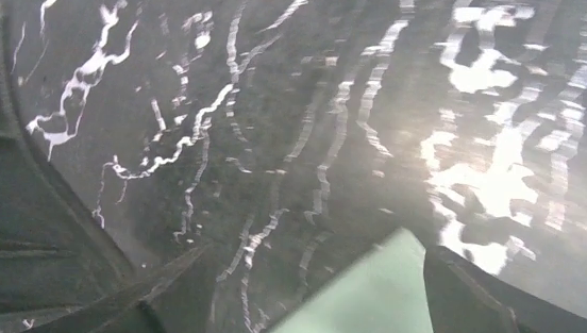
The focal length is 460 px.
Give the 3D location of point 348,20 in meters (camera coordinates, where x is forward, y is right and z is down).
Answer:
(0.227, 0.027, -0.070)

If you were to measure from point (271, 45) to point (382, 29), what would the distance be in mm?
55

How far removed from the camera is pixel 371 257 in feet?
0.69

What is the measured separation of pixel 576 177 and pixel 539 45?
0.06 meters

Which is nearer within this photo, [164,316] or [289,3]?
[164,316]

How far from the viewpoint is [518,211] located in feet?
0.65

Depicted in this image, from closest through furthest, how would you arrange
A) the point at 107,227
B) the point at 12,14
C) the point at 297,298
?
1. the point at 297,298
2. the point at 107,227
3. the point at 12,14

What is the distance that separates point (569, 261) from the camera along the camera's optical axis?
7.54 inches

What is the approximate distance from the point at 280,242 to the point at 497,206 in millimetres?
103

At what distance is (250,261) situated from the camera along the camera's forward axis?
0.23 m

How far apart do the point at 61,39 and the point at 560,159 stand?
0.870 feet

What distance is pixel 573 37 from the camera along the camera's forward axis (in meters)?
0.20

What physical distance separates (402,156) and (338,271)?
6.3 centimetres

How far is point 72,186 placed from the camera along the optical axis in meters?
0.26

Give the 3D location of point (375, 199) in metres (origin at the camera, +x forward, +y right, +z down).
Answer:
(0.216, 0.039, 0.016)

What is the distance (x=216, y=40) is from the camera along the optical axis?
0.24m

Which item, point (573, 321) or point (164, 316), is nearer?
point (573, 321)

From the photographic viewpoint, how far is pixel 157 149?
0.812 feet

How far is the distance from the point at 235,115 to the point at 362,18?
78 mm

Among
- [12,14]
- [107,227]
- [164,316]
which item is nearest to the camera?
[164,316]

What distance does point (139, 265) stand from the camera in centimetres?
24.5

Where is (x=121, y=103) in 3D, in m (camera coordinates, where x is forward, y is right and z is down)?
(0.255, -0.091, -0.033)

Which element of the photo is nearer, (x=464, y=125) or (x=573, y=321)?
(x=573, y=321)
